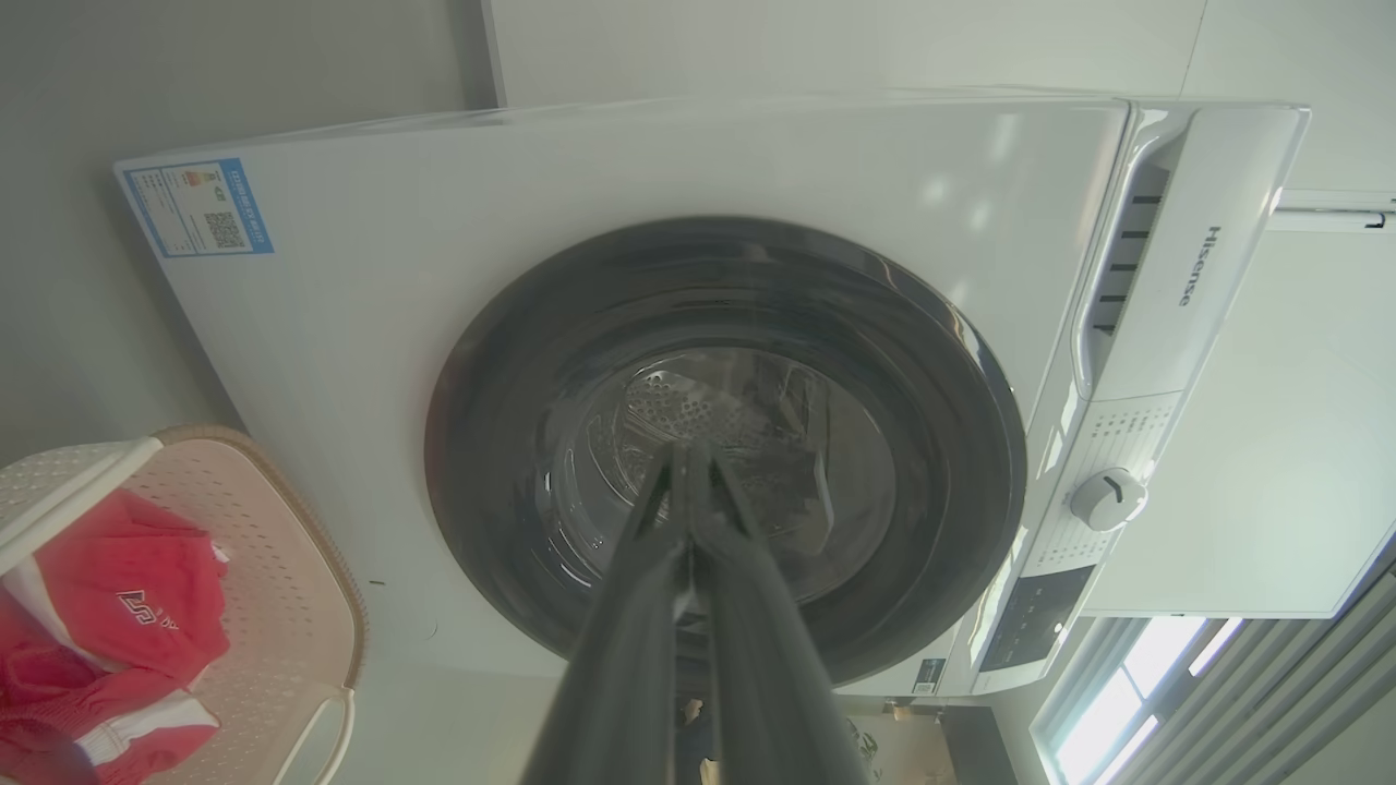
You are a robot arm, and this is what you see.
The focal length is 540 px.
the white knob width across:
5.9 cm
